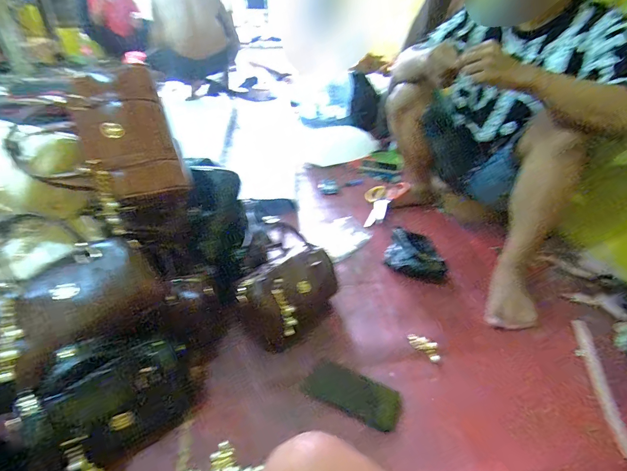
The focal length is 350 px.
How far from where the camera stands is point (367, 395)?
64.2 centimetres

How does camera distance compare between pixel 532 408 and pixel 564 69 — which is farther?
pixel 564 69

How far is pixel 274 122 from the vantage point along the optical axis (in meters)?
2.061

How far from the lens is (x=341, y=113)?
180.5 centimetres

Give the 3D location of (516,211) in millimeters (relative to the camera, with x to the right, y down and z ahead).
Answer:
(656, -78, 1124)

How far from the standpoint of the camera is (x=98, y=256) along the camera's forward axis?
1.797 ft

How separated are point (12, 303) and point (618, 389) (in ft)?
3.781

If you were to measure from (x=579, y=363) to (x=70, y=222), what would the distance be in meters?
1.040

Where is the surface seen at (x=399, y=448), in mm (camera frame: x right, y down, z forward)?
(150, 373, 610)

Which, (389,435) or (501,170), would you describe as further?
(501,170)

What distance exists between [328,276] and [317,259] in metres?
0.055

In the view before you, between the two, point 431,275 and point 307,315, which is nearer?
point 307,315

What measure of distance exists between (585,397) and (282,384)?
0.566 metres

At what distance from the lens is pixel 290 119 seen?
205.5cm

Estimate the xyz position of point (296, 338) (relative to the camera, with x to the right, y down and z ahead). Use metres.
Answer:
(-0.033, 0.206, 0.697)

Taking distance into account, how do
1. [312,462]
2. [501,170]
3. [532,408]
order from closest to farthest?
[312,462] → [532,408] → [501,170]

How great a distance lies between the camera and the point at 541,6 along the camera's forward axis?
0.946 m

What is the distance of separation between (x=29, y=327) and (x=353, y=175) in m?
1.129

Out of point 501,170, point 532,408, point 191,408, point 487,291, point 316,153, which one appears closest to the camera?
point 191,408

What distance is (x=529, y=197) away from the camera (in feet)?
3.368

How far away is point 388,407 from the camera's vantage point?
63.7cm

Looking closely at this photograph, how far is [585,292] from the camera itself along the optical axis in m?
0.918

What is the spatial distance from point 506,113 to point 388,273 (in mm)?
567
